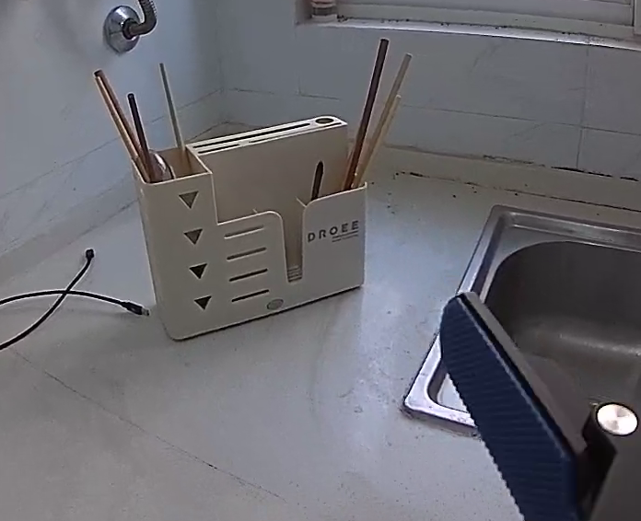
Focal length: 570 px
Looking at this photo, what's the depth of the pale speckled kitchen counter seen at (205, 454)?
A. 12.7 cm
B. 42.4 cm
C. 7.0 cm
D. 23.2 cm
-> B. 42.4 cm
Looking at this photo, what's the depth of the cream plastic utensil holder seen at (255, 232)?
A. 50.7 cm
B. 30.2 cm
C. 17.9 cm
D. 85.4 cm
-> A. 50.7 cm
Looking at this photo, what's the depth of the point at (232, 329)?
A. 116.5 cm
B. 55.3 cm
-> B. 55.3 cm
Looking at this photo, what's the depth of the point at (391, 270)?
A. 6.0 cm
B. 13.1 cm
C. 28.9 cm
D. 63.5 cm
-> D. 63.5 cm
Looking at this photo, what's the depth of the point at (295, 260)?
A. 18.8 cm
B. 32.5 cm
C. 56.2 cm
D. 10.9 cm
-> C. 56.2 cm
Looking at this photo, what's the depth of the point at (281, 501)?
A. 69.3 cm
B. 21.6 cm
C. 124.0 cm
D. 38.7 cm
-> D. 38.7 cm
